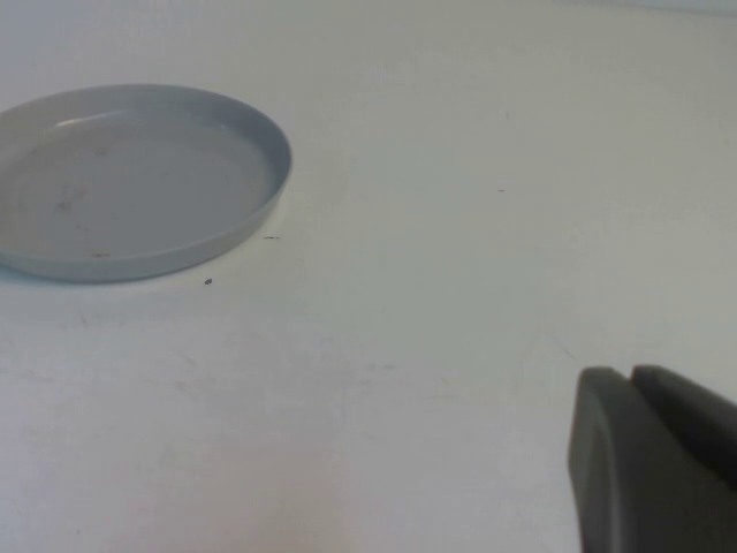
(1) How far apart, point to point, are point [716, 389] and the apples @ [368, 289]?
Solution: This photo doesn't show any apples.
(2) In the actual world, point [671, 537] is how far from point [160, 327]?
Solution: 28.1 cm
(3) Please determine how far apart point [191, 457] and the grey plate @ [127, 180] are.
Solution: 20.1 cm
